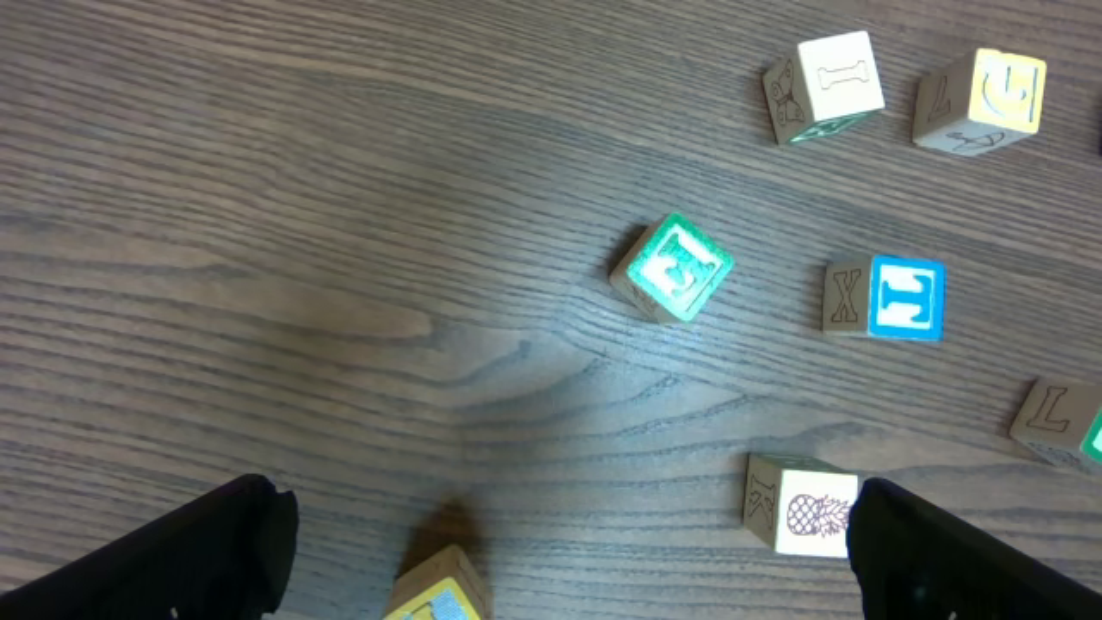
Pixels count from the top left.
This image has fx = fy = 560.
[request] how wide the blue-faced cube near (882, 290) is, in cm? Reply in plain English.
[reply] The blue-faced cube near (882, 290) is approximately 3.0 centimetres in width.
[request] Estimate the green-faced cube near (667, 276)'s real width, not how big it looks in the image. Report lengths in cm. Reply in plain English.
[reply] Edge to edge, the green-faced cube near (667, 276) spans 3.3 centimetres.
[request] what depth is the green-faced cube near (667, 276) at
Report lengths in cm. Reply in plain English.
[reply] Measured from the camera, the green-faced cube near (667, 276) is 20.2 centimetres away.
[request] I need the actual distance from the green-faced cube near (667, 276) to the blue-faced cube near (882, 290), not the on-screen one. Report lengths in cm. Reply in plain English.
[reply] The straight-line distance between the green-faced cube near (667, 276) and the blue-faced cube near (882, 290) is 8.3 centimetres.
